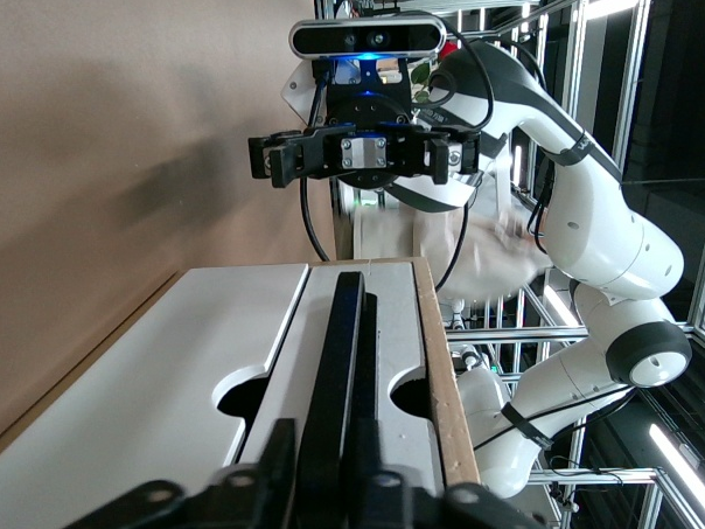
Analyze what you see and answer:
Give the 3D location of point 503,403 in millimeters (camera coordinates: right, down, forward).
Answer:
(273, 251, 807)

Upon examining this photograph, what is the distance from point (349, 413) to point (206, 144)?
1.233ft

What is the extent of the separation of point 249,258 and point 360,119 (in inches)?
11.05

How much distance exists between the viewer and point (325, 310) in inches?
11.53

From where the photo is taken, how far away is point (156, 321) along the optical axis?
298 mm

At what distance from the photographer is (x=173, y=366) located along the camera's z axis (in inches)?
9.74

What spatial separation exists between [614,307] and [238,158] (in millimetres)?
542

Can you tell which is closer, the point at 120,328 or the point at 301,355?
the point at 301,355

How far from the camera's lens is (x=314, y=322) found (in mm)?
278

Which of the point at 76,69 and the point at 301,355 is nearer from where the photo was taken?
the point at 301,355

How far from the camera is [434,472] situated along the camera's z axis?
168mm

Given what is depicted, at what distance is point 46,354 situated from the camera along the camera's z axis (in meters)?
0.237

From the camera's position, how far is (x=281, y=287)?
1.079ft

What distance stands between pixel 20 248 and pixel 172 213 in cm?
16.3

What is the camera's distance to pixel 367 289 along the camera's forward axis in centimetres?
31.7

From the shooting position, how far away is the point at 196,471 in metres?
0.177

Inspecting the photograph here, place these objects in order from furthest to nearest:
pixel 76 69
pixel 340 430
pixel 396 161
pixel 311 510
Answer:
pixel 396 161, pixel 76 69, pixel 340 430, pixel 311 510

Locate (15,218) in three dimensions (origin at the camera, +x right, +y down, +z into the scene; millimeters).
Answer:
(-166, -22, 223)

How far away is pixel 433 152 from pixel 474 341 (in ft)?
4.376

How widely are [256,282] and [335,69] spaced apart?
0.600 feet

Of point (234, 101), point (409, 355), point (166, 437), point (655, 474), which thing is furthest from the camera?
point (655, 474)

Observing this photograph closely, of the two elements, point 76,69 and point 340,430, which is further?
point 76,69

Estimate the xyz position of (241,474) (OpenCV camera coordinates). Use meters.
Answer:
(-0.030, 0.056, 0.119)
